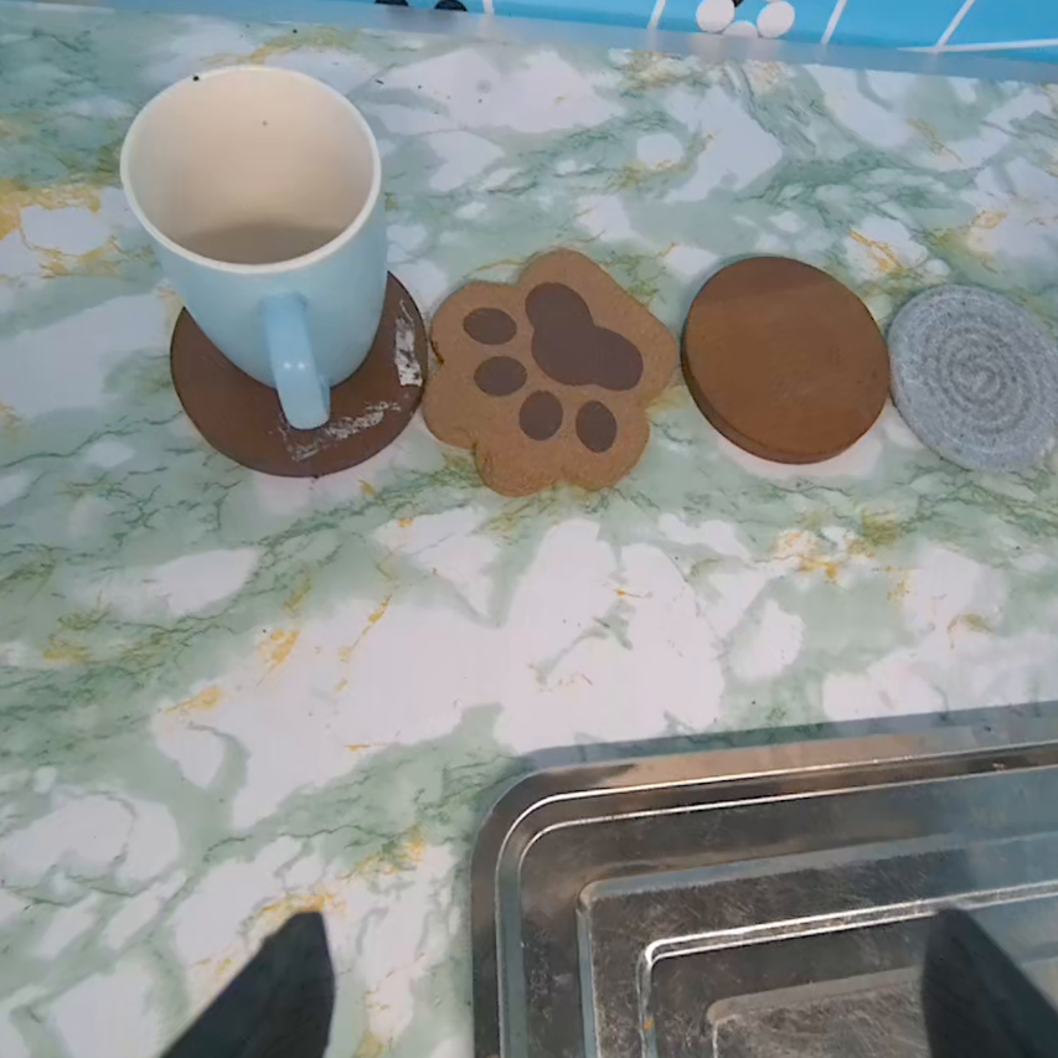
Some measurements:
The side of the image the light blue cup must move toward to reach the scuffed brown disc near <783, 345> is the right.
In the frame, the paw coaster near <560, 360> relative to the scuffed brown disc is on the left.
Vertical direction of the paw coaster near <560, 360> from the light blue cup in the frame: down
